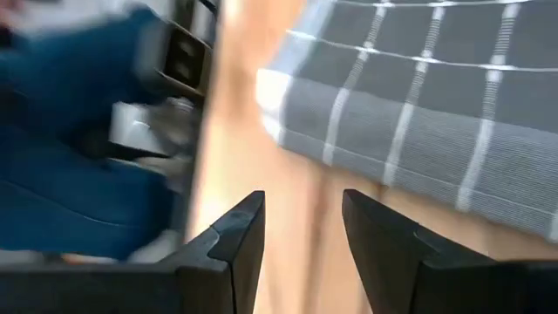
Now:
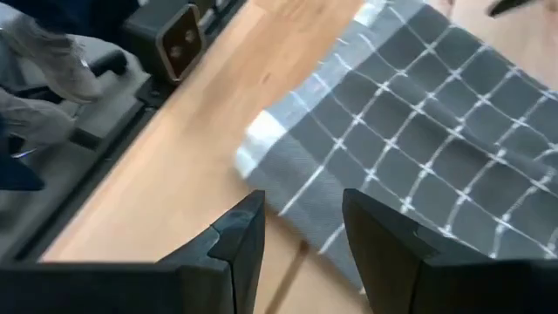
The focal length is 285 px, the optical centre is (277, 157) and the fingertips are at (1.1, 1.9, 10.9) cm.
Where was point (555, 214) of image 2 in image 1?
out of view
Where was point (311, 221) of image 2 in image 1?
[360, 158]
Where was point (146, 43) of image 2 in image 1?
[156, 80]
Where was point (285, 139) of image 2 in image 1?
[297, 85]
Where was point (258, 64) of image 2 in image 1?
[259, 25]
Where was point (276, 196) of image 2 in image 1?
[314, 148]
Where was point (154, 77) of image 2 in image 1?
[187, 97]
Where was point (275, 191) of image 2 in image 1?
[312, 142]
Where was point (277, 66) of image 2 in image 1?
[274, 17]
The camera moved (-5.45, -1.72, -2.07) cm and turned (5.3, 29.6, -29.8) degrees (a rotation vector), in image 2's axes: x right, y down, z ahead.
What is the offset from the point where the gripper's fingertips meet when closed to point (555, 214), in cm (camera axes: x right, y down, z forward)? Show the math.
Same point in image 1: out of view, so can't triangulate
Depth ≈ 19.5 cm
Right of the camera ≈ 19.3 cm
Down from the camera ≈ 3.9 cm
Offset = (right, down, depth) − fingertips = (19.3, 3.9, 19.5) − (1.1, 1.9, 10.9) = (18.2, 2.0, 8.6) cm
Between the fingers? no
